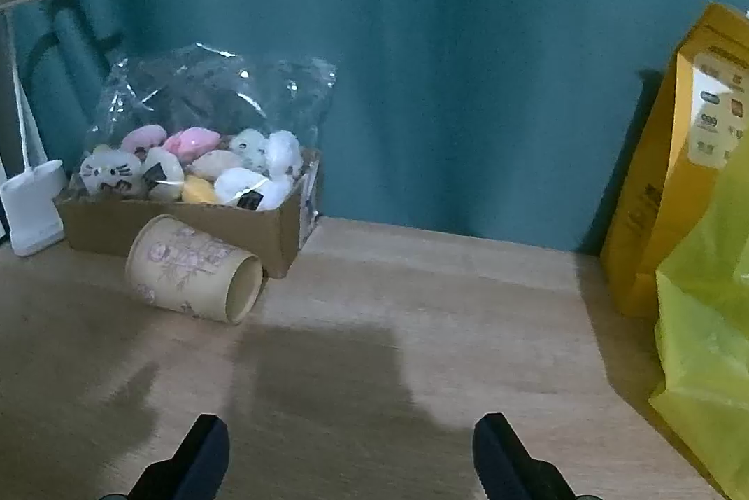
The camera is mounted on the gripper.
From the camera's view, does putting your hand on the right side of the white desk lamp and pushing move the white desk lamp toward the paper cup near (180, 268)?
no
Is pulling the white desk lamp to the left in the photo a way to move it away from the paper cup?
yes
